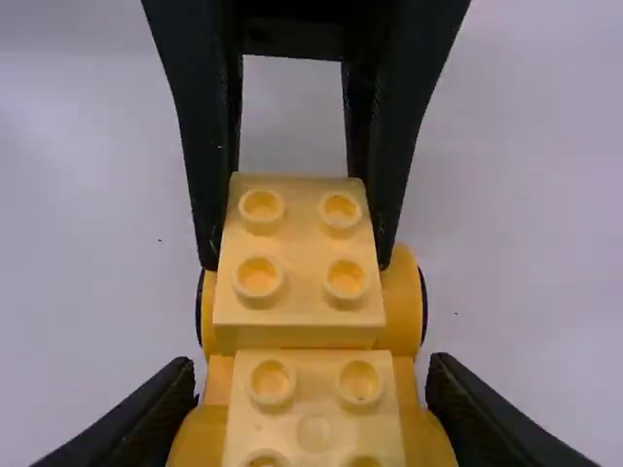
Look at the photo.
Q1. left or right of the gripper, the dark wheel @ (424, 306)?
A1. Right.

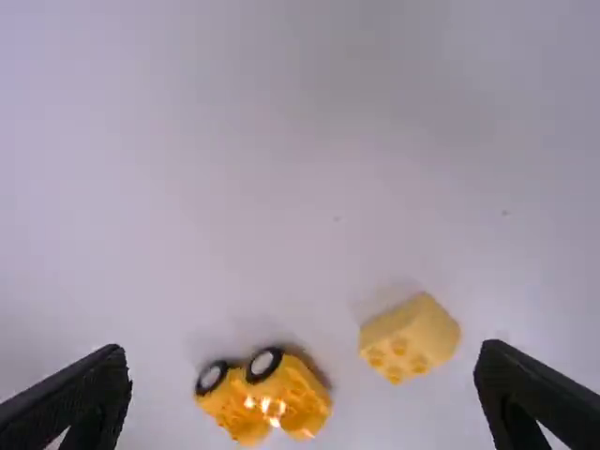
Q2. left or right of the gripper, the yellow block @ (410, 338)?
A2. Right.

